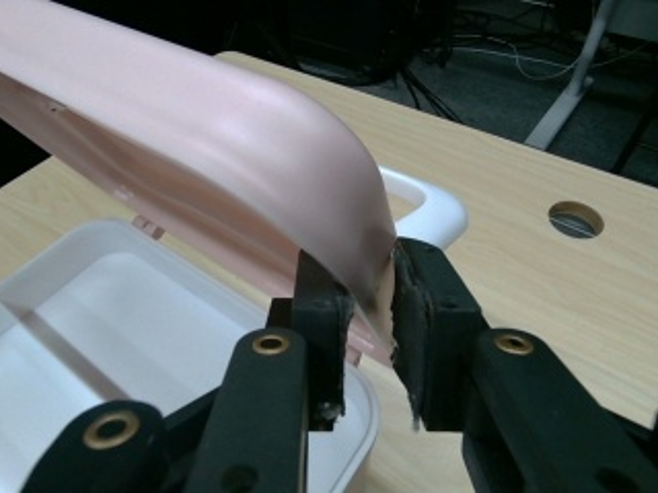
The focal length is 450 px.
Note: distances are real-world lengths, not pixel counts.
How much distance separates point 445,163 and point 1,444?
0.435m

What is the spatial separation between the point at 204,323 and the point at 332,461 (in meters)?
0.104

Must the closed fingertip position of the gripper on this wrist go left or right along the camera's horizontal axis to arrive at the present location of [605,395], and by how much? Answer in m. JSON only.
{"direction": "right", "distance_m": 0.188}

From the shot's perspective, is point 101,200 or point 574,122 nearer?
point 101,200

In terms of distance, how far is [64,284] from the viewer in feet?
0.903

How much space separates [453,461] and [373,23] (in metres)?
1.525

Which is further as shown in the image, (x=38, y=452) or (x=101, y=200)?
(x=101, y=200)

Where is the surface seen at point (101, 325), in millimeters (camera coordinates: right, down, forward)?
(-131, 46, 257)

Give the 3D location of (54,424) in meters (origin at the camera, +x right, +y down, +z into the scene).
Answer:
(-0.137, 0.089, 0.222)

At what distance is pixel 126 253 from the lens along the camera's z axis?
0.943 feet

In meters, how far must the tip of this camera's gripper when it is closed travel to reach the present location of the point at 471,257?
0.313

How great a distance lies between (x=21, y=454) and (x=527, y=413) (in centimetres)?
24.6

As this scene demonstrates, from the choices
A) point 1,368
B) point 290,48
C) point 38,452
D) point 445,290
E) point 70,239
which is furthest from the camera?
point 290,48

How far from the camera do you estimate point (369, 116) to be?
55.1cm

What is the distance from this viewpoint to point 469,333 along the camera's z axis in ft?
0.244

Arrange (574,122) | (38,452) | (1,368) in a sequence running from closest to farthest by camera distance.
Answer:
(38,452) < (1,368) < (574,122)

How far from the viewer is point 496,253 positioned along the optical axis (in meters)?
0.402

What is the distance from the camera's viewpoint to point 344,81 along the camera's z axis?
66.78 inches

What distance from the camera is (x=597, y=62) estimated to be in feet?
5.235

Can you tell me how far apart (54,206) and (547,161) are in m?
0.532

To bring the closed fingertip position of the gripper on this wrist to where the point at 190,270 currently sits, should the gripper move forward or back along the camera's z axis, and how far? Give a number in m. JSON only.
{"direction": "forward", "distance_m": 0.138}

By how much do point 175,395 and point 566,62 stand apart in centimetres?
192.3

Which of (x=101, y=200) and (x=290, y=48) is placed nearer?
(x=101, y=200)

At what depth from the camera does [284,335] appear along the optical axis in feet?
0.239

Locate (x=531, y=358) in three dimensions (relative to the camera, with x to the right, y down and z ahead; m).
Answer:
(0.030, 0.017, 0.066)

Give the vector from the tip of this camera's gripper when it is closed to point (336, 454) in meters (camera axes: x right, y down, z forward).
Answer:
(-0.005, 0.089, 0.091)

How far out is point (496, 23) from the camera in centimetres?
191.8
